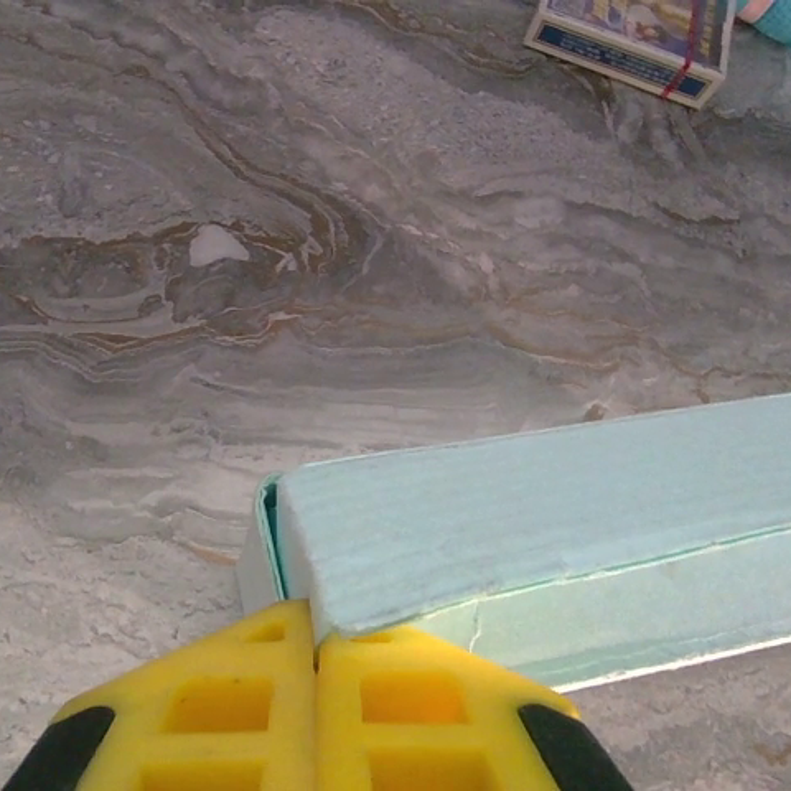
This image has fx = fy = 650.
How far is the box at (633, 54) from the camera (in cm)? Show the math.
Actual size ≈ 7.8 cm
Opposite edges: (547, 54), (727, 54)
Size in the image = 727 - 547 = 180 px
Depth = focal length * actual size / size in the image = 650 * 7.8 / 180 = 28.2 cm
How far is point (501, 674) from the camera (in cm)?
6.8
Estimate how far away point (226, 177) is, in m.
0.253
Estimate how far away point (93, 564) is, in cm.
19.5
